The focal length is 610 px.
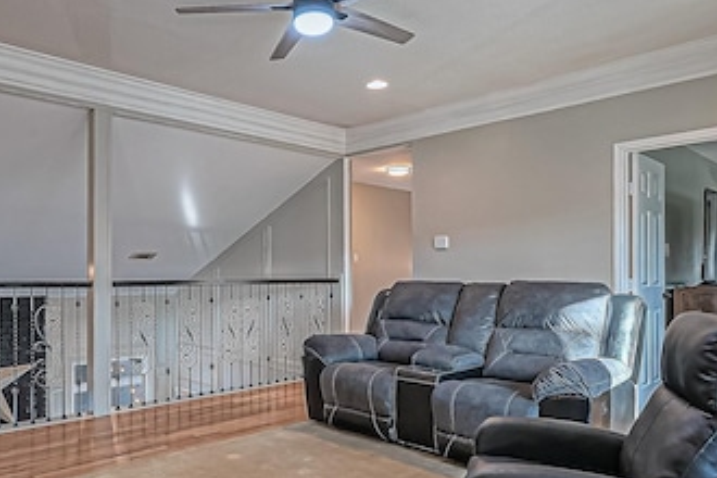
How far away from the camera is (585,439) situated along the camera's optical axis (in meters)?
2.15

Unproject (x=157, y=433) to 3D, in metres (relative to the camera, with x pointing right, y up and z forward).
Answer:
(-1.38, -1.33, 3.93)

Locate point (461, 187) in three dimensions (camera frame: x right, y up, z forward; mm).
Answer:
(906, 451, 5763)

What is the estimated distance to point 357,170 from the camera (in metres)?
7.56

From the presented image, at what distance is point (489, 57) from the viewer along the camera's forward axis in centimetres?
449

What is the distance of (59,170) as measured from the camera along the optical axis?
4924mm

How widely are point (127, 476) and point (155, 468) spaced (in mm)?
187

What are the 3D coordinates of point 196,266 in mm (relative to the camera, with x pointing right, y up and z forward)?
(-2046, -350, 7367)

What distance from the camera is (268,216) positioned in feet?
23.6

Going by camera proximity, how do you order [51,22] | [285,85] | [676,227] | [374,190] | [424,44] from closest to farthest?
[51,22] < [424,44] < [285,85] < [676,227] < [374,190]

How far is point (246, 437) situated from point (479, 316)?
179 cm

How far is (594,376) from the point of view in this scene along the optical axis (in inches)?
134

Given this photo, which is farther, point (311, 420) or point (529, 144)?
point (529, 144)

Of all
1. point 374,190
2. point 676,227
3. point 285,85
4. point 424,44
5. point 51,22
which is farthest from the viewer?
point 374,190

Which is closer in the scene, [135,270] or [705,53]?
[705,53]

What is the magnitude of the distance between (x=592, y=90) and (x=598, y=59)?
1.16ft

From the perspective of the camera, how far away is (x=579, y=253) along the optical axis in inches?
199

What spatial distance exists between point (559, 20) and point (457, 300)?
1932 millimetres

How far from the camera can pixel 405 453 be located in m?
3.67

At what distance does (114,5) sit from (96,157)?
57.1 inches

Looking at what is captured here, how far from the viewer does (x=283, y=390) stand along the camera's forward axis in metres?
5.52

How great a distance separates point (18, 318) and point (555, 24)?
6180 mm

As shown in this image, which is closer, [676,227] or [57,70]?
[57,70]
